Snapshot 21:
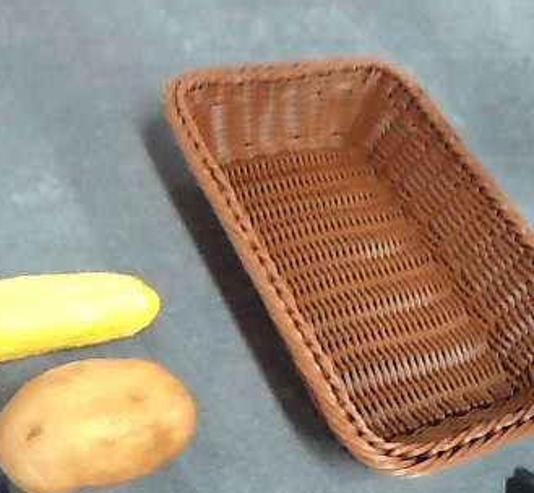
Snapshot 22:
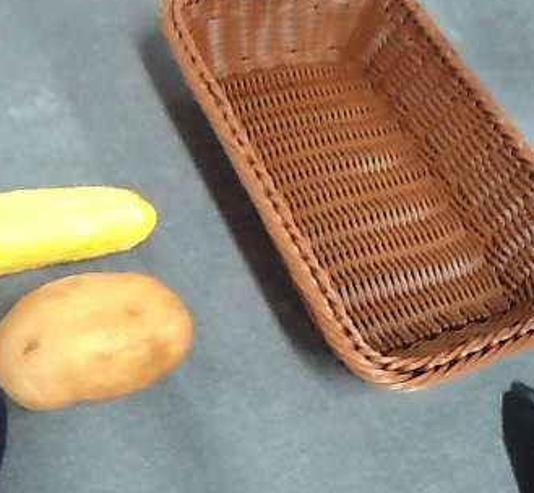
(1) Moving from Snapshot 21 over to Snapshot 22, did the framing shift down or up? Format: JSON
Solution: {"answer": "down"}
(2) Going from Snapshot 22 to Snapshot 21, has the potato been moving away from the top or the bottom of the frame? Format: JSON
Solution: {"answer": "the top"}
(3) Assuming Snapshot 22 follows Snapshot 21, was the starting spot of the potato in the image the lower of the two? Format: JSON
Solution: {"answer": "yes"}
